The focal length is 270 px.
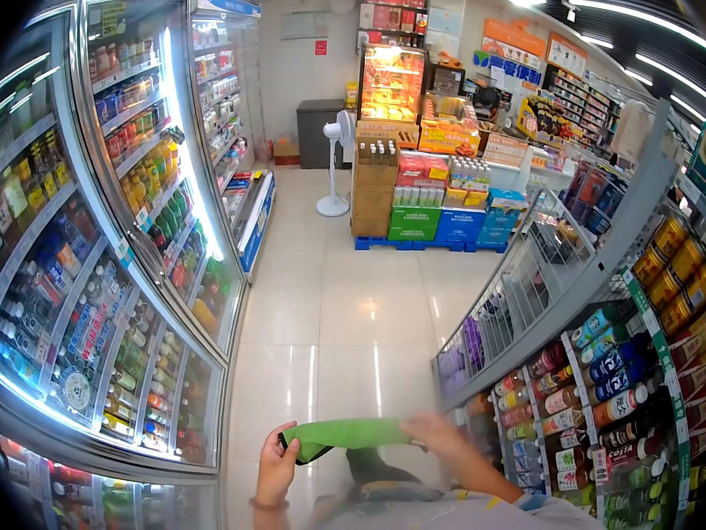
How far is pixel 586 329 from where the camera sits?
48.4 centimetres

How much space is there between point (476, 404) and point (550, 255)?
78.3 centimetres

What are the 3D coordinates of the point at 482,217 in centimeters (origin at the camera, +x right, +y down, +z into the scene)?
(117.4, -43.7, 224.5)

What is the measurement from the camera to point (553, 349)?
61.5 centimetres

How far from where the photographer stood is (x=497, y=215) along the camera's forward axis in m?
2.16

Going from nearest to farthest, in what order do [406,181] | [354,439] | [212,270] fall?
[354,439] → [212,270] → [406,181]

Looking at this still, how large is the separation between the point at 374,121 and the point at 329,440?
1983mm

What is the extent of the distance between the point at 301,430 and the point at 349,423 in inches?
3.70

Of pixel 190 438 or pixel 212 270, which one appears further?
pixel 212 270

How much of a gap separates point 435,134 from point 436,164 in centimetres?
25.0

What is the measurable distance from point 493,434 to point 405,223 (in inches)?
68.40

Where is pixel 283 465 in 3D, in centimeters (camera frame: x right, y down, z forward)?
(-12.0, 33.4, 35.1)

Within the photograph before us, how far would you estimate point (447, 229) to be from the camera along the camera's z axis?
2296mm

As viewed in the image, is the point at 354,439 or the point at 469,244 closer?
the point at 354,439

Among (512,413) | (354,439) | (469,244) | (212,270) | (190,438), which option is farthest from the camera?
(469,244)

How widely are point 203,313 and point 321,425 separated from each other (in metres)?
1.26

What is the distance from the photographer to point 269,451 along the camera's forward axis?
37.1 centimetres

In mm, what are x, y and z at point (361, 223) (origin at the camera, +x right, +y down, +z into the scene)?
(67, -340, 2222)

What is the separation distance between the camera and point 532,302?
2.574 feet

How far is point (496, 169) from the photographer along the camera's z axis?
6.803 ft

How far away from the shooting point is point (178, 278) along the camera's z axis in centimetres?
112.0

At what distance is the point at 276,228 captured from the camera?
264.2 cm

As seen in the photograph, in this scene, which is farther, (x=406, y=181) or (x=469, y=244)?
(x=469, y=244)
